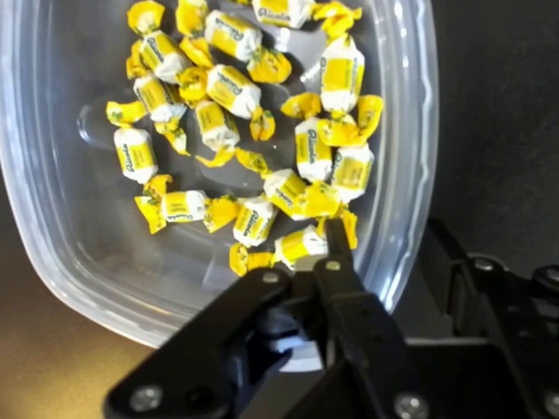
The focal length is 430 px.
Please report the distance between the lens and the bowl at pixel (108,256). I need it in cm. approx. 22.7 cm
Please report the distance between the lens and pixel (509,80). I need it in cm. approx. 15.7 cm
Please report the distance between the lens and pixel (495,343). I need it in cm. approx. 8.9 cm
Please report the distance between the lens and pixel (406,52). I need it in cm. approx. 15.0 cm
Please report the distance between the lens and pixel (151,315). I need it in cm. approx. 20.5 cm
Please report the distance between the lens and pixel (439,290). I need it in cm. approx. 14.2 cm
